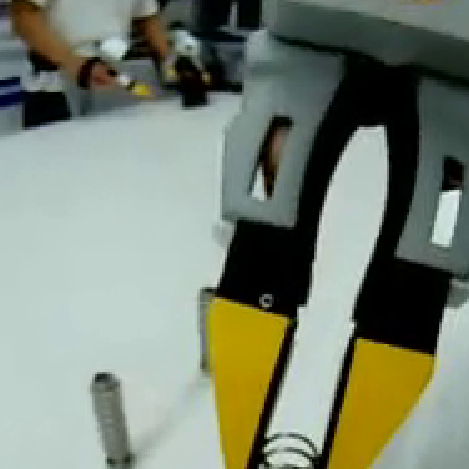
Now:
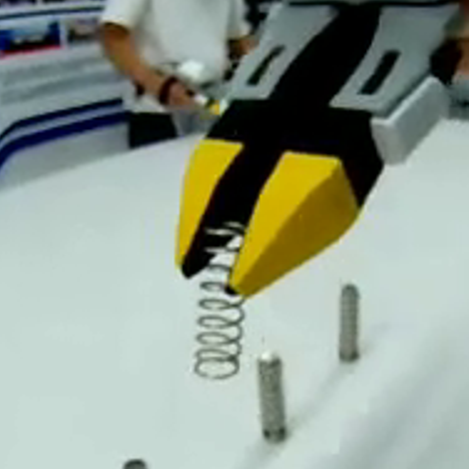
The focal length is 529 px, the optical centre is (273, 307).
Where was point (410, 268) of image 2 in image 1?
hidden
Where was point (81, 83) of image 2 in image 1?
out of view
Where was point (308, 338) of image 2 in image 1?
[171, 343]
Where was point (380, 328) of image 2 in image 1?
hidden
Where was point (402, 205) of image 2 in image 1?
hidden
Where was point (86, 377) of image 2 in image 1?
out of view
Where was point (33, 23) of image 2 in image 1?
out of view
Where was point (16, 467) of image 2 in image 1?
out of view
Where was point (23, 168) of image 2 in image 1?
out of view
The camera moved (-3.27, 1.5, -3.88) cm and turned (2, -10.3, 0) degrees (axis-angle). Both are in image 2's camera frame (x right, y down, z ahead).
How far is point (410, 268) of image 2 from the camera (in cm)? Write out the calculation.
Same point in image 1: hidden, so can't triangulate
Depth by eye: about 53.8 cm
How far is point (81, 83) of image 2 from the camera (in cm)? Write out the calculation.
Same point in image 1: out of view, so can't triangulate
Depth by eye: about 232.1 cm
